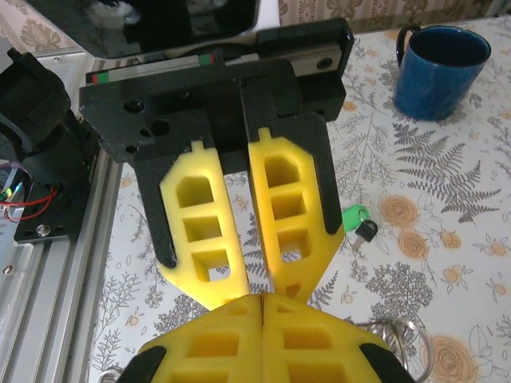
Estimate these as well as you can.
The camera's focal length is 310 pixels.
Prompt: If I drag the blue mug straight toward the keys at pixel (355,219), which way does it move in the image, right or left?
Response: left

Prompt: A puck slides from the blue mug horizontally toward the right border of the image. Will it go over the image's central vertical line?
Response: no

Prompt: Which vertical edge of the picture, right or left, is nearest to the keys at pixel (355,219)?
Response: right

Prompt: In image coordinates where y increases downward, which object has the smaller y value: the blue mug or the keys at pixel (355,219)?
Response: the blue mug

